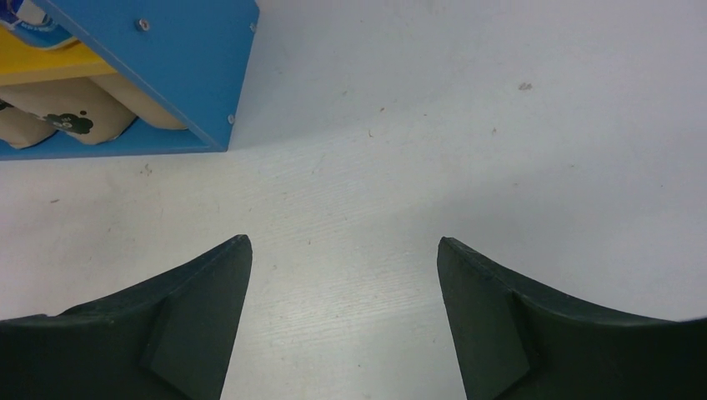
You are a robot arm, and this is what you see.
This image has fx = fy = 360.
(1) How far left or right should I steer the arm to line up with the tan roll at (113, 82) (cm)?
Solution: Best guess: 21.3cm to the left.
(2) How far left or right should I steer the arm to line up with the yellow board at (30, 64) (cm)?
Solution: Best guess: 24.4cm to the left.
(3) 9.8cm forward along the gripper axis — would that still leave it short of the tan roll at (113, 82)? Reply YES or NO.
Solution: YES
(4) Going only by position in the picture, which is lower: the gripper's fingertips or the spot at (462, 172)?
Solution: In the picture, the gripper's fingertips appear lower than the spot at (462, 172).
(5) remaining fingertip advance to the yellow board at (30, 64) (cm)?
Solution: Still 17.6cm.
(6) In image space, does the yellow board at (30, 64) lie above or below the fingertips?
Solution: In the photo, the yellow board at (30, 64) is above the fingertips.
